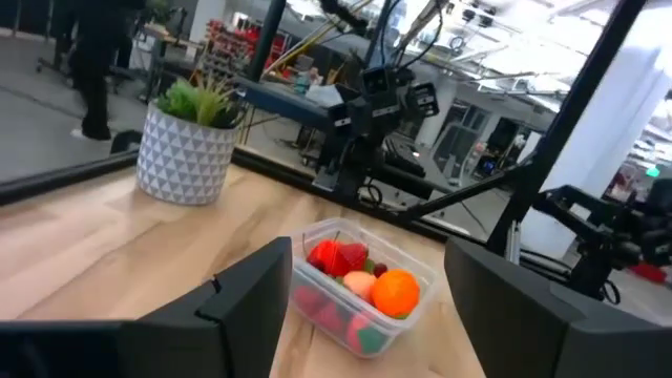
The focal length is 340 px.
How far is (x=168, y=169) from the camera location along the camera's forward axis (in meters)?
0.417

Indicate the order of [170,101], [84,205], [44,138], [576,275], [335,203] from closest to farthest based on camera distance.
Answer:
[84,205] → [170,101] → [335,203] → [576,275] → [44,138]

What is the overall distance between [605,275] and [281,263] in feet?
2.970

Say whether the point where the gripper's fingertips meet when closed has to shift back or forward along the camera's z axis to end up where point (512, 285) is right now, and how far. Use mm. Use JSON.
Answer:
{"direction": "back", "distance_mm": 37}

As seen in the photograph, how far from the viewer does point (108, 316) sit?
0.249 m

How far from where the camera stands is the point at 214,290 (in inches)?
2.74

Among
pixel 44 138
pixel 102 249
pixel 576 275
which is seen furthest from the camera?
pixel 44 138

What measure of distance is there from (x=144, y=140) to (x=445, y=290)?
0.435 meters

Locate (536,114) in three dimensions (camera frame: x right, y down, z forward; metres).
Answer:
(2.305, -0.903, 3.945)

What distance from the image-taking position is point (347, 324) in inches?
11.78

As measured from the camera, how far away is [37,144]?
2.025 m

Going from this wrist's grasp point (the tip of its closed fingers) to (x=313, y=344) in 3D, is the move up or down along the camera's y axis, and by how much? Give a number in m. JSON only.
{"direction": "down", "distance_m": 0.113}

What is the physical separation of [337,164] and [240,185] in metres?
0.260

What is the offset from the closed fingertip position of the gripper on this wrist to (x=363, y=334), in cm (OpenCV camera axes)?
(1.2, 10.4, 18.4)

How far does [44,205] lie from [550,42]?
478.6 cm

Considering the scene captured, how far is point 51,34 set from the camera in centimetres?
341.3

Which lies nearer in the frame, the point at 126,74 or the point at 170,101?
the point at 170,101

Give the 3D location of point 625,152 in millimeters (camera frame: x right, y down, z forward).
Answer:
(2568, -353, 3014)

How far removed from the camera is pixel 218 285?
2.83 inches

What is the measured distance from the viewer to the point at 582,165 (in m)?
3.195

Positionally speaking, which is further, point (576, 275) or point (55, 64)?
point (55, 64)

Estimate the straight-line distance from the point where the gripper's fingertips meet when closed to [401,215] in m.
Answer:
0.542

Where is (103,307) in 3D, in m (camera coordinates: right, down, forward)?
(-0.179, 0.087, 0.255)

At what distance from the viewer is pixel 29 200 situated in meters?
0.329

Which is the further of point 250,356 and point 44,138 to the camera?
point 44,138

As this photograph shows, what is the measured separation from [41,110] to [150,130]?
285.3cm

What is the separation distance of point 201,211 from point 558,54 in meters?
4.677
